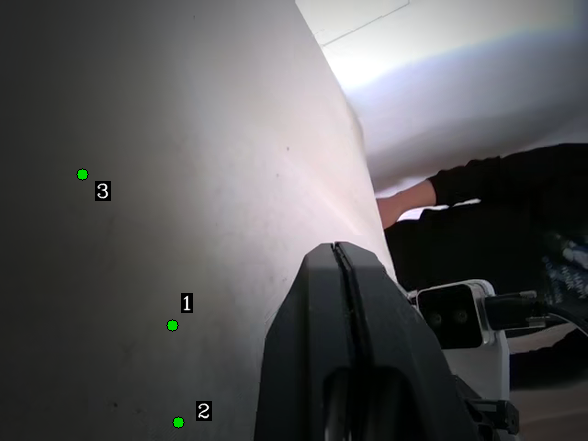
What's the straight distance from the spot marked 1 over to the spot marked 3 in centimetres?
6.2 centimetres
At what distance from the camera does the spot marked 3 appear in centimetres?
11.8 centimetres
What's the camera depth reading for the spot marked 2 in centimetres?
12.5 centimetres
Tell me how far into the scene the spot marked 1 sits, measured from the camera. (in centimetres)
13.5 centimetres
